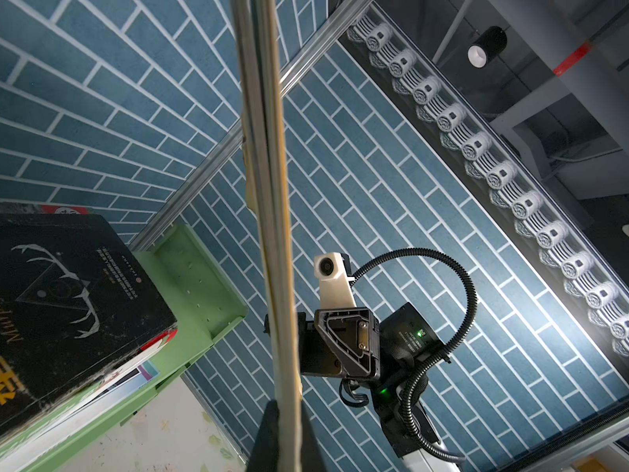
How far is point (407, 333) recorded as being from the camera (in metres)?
0.33

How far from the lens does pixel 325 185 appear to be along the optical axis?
26.75 inches

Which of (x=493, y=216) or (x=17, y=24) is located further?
(x=493, y=216)

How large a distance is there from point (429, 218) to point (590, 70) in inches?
72.21

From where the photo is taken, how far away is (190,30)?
39.7 centimetres

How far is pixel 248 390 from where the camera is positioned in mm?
715

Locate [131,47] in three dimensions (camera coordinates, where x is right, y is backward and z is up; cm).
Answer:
(-24.6, -34.6, 23.6)

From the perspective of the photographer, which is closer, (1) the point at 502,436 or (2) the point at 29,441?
(2) the point at 29,441

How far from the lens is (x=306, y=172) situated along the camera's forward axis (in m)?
0.68

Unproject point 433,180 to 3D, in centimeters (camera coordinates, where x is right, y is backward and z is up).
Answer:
(26.7, -65.4, 11.5)

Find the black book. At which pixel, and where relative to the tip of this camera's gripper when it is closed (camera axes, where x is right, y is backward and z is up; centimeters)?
(38, 295), offset (-20.2, -8.9, 1.7)

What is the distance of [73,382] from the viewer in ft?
0.54

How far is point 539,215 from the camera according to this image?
2.091 ft

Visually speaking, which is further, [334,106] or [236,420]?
[236,420]

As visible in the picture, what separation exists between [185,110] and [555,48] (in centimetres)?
218.4

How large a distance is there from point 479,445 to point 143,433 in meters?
0.80

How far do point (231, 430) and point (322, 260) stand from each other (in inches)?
27.41

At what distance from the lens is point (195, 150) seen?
2.043ft
